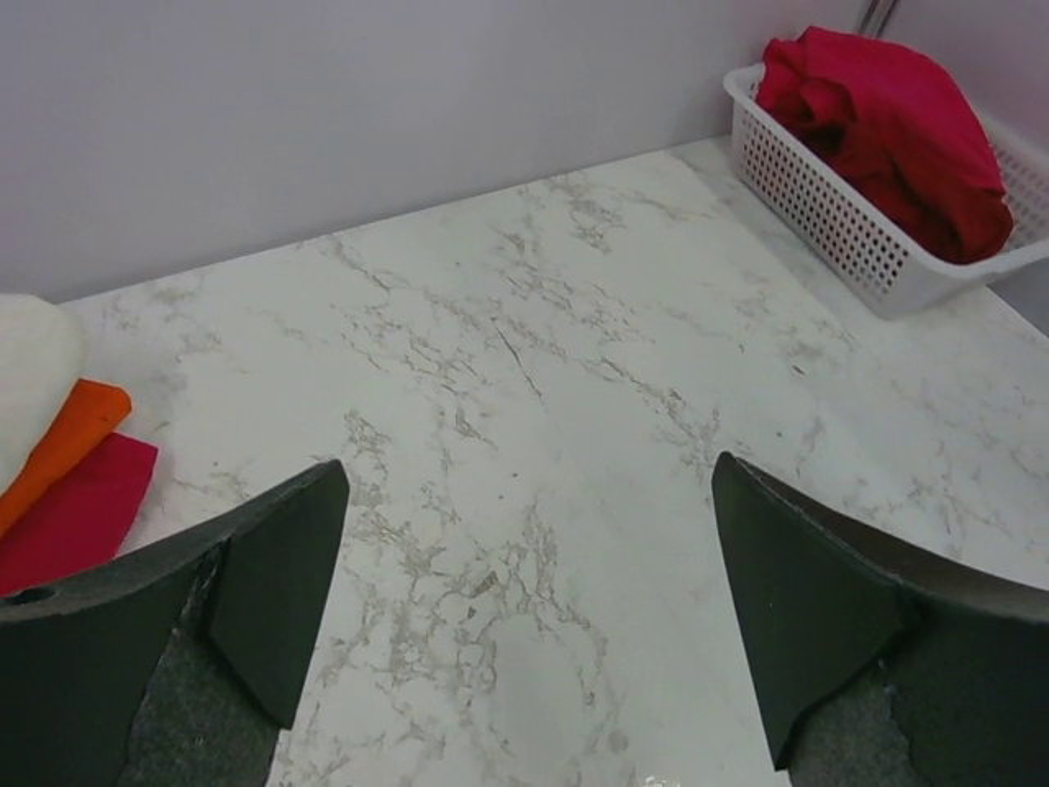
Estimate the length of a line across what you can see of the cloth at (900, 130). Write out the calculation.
Physical size ~ 30.2 cm
Edge pixels: (797, 40), (1012, 227)
Apparent size = sqrt((1012 - 797)**2 + (227 - 40)**2) = 285 px
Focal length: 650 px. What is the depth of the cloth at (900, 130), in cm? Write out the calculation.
Depth = focal length * physical size / apparent size = 650 * 30.2 / 285 = 68.9 cm
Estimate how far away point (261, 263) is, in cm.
63.0
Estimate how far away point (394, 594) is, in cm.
45.4
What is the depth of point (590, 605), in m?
0.459
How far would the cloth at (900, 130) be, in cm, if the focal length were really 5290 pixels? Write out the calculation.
Depth = focal length * physical size / apparent size = 5290 * 30.2 / 285 = 560.6 cm
